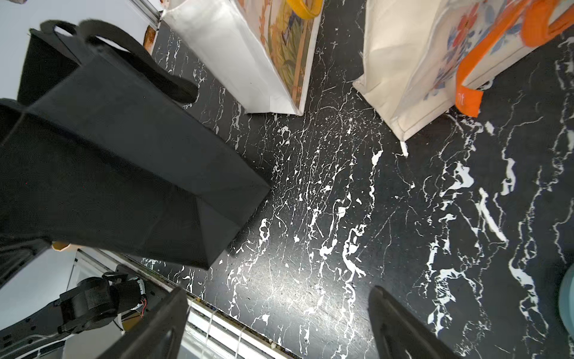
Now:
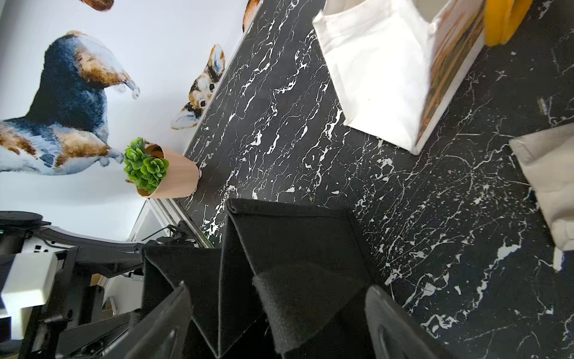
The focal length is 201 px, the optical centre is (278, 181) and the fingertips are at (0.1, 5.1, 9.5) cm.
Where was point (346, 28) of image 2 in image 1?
[192, 19]
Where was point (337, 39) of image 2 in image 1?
[191, 30]
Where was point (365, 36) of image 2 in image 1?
[213, 26]
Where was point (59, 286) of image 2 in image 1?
out of view
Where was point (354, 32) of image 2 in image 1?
[201, 22]
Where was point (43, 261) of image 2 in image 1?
out of view
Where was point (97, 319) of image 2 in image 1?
out of view
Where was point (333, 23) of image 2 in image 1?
[179, 16]
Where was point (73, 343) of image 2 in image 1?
out of view
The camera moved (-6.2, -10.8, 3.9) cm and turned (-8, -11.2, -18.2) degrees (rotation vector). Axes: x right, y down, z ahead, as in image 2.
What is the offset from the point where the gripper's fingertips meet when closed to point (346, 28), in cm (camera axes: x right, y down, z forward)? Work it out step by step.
In image 1: (192, 19)
Lens distortion: small, but non-square pixels can throw off triangulation
Estimated depth ≈ 20.5 cm
Right of the camera ≈ 7.0 cm
Down from the camera ≈ -14.6 cm
From the fingertips = (right, down, depth) - fingertips = (7.0, -14.6, 20.5) - (0.1, 5.1, 9.5) = (6.9, -19.7, 11.0) cm
Would closing now pinch that exact spot? no
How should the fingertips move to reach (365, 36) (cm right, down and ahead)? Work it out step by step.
In image 1: (213, 26)
Lens distortion: small
With the camera's turn undone = (213, 26) rotated by (8, 11.2, 18.2) degrees = (309, -28)
Disparity in y = -28 - 36 = -64 px
Pixels from centre = -28 - 181 = -209 px
Depth = (focal length · move down - pixels from centre · move ahead) / disparity = (201 · (-10.8) - (-209) · 3.9) / (-64) = (-2170.8 - (-815.1)) / (-64) = -1355.7 / (-64) = 21.2 cm
Right of the camera ≈ 9.2 cm
Down from the camera ≈ -14.3 cm
From the fingertips = (right, down, depth) - fingertips = (9.2, -14.3, 21.2) - (0.1, 5.1, 9.5) = (9.1, -19.4, 11.7) cm
Would closing now pinch that exact spot? no
